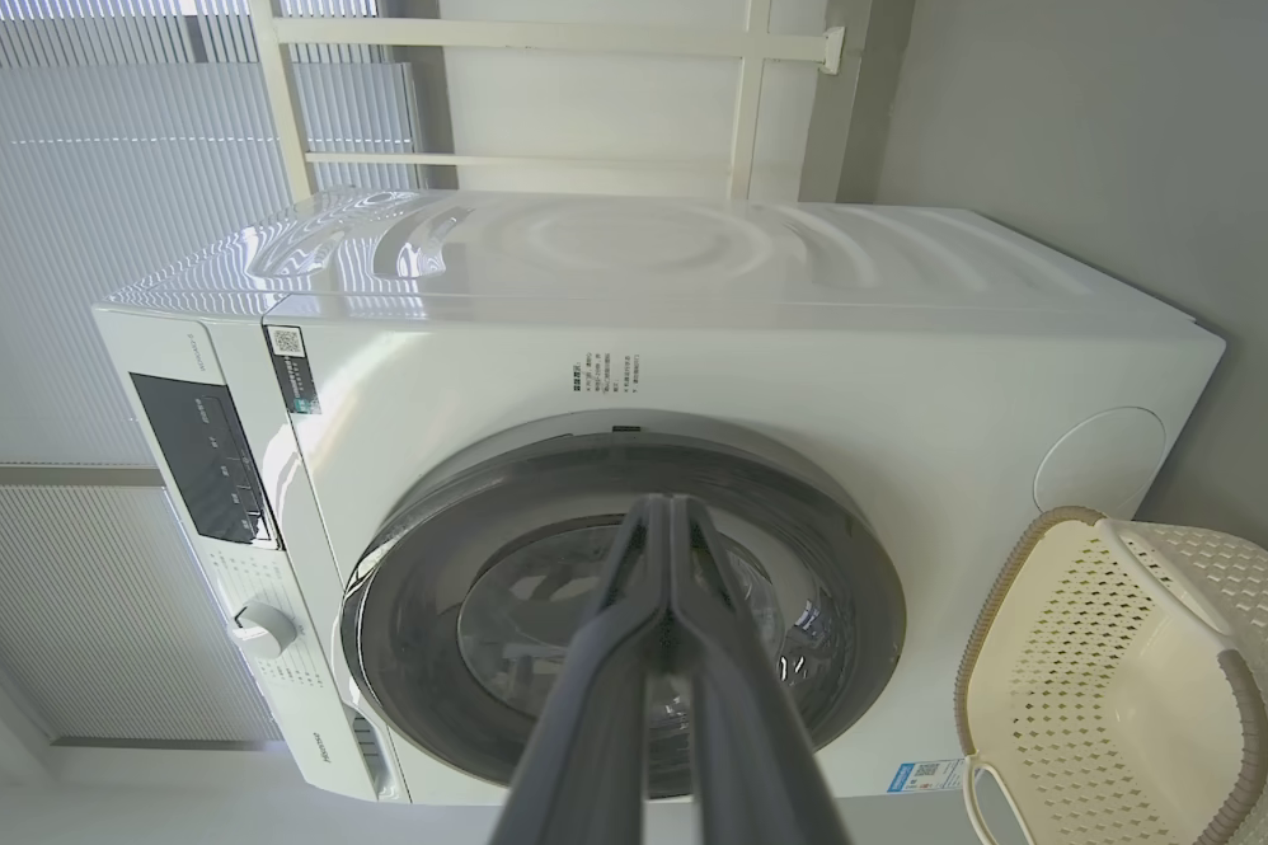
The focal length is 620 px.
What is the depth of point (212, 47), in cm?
104.0
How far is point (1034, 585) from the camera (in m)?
0.489
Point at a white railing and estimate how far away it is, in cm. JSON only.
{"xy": [754, 42], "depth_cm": 101.2}
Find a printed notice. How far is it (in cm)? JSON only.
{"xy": [606, 372], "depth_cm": 41.5}
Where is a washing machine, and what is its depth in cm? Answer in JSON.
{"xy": [442, 366], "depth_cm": 40.7}
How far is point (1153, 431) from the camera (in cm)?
45.2
